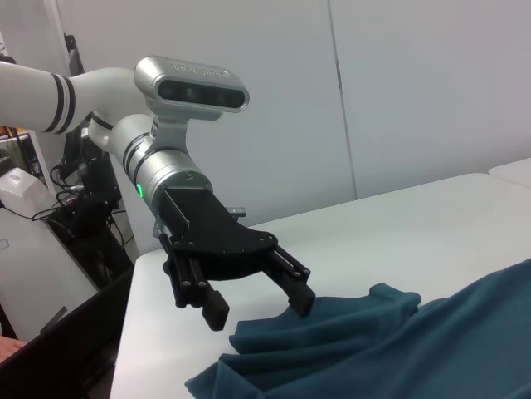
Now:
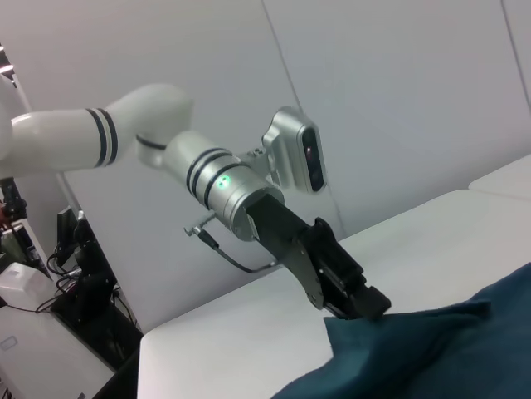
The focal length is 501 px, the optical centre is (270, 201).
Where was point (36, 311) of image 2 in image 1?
[32, 218]
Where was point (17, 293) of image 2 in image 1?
[15, 197]
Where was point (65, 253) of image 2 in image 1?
[69, 166]
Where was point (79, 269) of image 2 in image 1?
[81, 185]
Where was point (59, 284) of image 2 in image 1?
[59, 197]
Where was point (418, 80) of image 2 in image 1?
[461, 53]
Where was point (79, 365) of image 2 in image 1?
[65, 279]
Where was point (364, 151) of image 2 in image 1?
[391, 117]
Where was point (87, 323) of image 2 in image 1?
[80, 240]
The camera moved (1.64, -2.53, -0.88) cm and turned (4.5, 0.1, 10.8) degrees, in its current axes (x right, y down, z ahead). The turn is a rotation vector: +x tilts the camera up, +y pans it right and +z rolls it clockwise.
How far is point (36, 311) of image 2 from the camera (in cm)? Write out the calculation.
Match in image 1: (32, 218)
Lens distortion: small
With the camera's turn undone = (32, 218) rotated by (-4.5, -0.1, -10.8) degrees = (40, 302)
Parallax in y = 302 - 311 = -9 px, too small to triangulate
Estimated depth ≈ 170.0 cm
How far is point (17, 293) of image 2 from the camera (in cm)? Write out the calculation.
Match in image 1: (15, 197)
Lens distortion: small
With the camera's turn undone = (15, 197) rotated by (-4.5, -0.1, -10.8) degrees = (20, 285)
Parallax in y = 285 - 293 = -8 px, too small to triangulate
Estimated depth ≈ 168.1 cm
